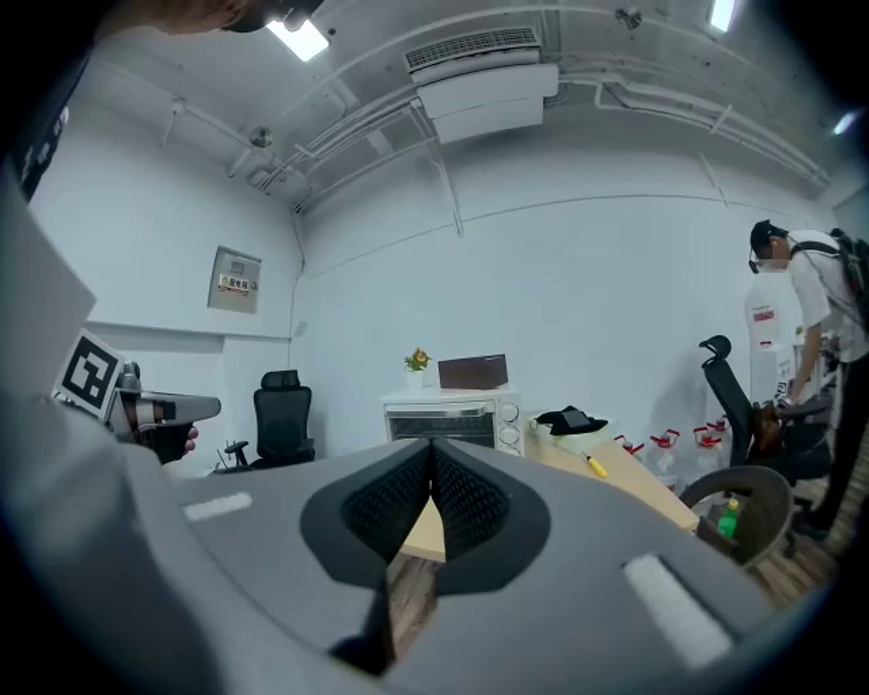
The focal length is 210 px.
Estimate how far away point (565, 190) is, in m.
1.183
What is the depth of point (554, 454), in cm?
60.8
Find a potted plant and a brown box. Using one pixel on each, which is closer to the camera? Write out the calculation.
Potted plant: pixel (414, 365), depth ≈ 76.8 cm
Brown box: pixel (484, 372), depth ≈ 58.7 cm
Compare the depths: 58.7 < 76.8
Closer: brown box
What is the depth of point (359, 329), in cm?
165.1
